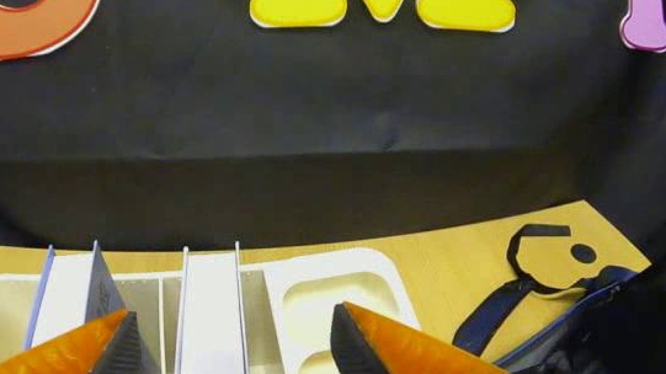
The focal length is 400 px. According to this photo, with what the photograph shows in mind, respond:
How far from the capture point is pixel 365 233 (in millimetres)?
582

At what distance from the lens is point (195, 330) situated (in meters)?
0.16

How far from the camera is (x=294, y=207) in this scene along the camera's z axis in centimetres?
52.2

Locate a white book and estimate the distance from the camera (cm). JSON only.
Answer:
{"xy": [211, 361], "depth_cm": 15.0}

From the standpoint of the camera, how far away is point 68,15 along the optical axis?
0.32 metres

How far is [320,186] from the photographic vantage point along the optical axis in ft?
1.67

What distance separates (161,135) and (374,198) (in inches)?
11.74

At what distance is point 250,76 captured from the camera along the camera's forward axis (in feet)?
1.38

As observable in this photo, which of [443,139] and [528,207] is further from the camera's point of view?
[528,207]

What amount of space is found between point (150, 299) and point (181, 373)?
13.9cm

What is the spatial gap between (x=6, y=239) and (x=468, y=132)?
2.429ft

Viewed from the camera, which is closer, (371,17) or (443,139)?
(371,17)

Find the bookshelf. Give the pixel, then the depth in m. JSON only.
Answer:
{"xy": [351, 279], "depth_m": 0.286}

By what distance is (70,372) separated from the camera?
0.280ft

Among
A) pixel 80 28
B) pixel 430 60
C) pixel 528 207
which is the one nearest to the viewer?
pixel 80 28

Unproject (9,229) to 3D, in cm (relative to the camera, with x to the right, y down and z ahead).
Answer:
(-50.2, 9.5, 45.9)

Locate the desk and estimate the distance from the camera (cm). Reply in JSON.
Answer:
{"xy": [456, 256], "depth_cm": 56.6}

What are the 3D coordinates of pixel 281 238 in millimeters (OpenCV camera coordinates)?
(-72, 84, 554)

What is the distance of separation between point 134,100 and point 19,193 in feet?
0.81

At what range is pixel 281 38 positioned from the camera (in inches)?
16.08
